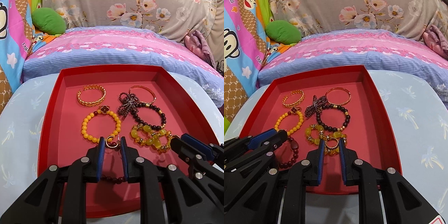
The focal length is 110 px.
depth of the spot at pixel [350, 104]
[A] 21cm [B] 39cm
=> A
depth of the pale blue palm-print cloth at [417, 124]
[A] 15cm [B] 7cm [C] 3cm [D] 2cm
=> A
depth of the red tray at [383, 111]
[A] 29cm [B] 63cm [C] 13cm
=> C
depth of the spot at pixel [309, 119]
[A] 9cm [B] 2cm [C] 20cm [D] 4cm
=> C
